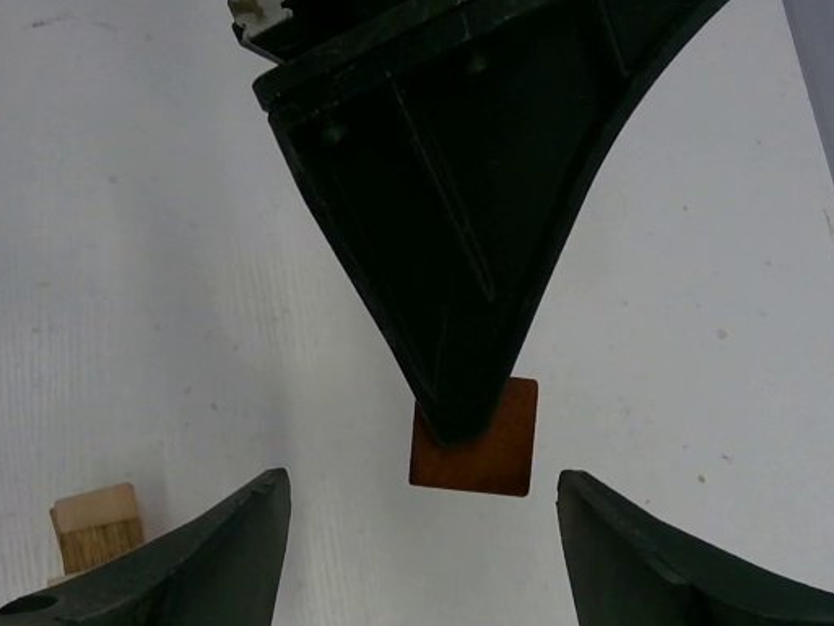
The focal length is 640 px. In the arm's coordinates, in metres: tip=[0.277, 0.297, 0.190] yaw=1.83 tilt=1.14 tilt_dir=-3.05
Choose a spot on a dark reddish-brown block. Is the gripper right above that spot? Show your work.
Dark reddish-brown block: at (488, 454)
Where the gripper would land: (418, 471)
Gap right in the image ≈ 0.016 m
Gap up in the image ≈ 0.004 m
Image right, in the arm's axes = (cos(yaw), sin(yaw)) = (cos(1.83), sin(1.83)) = (-0.256, 0.967)
Image up, in the arm's axes = (-sin(yaw), cos(yaw)) = (-0.967, -0.256)
Move = gap right × image right + gap up × image up = 0.016 × (-0.256, 0.967) + 0.004 × (-0.967, -0.256) = (-0.008, 0.014) m
Goal = tip + move = (0.277, 0.297) + (-0.008, 0.014) = (0.269, 0.311) m
Length of the move = √((-0.008)² + 0.014²) = 0.016 m
Lined up (within 0.02 m)? 0.016 < 0.02, so yes
